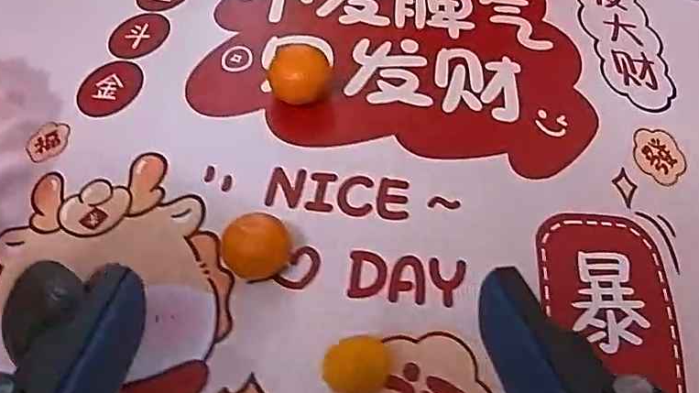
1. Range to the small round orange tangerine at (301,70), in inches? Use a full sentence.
The estimated depth of the small round orange tangerine at (301,70) from the camera is 15.4 in.
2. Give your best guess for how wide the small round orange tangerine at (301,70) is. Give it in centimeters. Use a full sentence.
For the small round orange tangerine at (301,70), the width is 4.5 cm.
